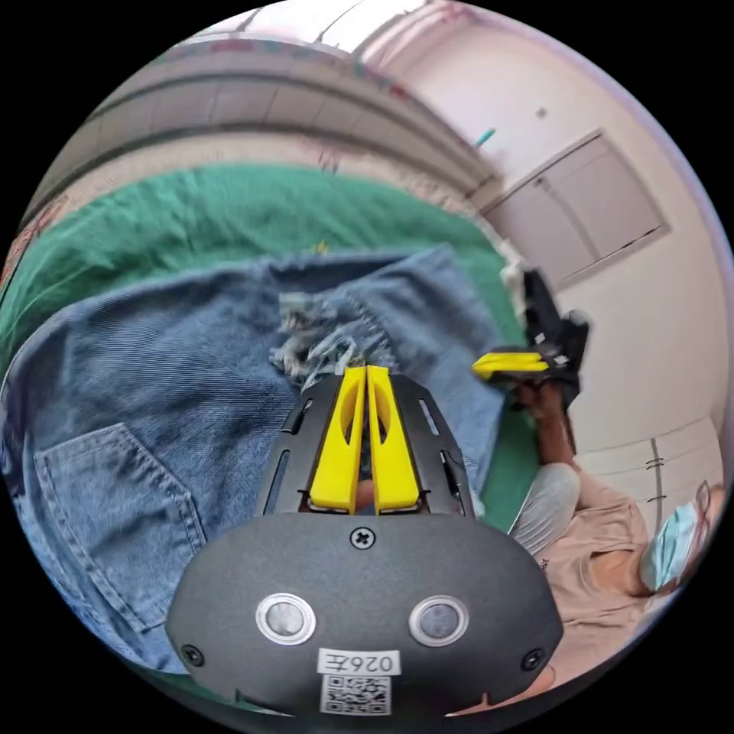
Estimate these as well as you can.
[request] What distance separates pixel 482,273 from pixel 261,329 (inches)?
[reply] 28.0 in
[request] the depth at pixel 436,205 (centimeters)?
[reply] 63.5 cm
